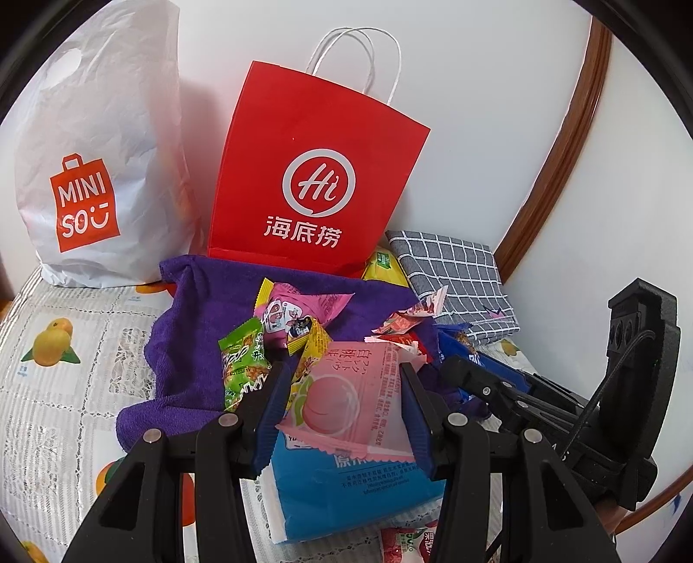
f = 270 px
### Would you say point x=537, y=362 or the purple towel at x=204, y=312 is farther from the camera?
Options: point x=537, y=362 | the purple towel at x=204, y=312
point x=537, y=362

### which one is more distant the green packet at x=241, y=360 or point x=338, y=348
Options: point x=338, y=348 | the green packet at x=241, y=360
the green packet at x=241, y=360

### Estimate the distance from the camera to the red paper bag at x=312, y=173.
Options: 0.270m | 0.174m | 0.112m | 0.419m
0.270m

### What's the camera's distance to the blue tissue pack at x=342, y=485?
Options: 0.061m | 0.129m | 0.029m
0.129m

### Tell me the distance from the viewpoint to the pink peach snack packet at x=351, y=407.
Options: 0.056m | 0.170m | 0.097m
0.097m

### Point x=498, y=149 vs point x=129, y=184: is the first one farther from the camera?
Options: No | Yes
Yes

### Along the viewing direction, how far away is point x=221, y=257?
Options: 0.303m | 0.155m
0.303m

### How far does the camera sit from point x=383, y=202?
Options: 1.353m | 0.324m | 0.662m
0.324m

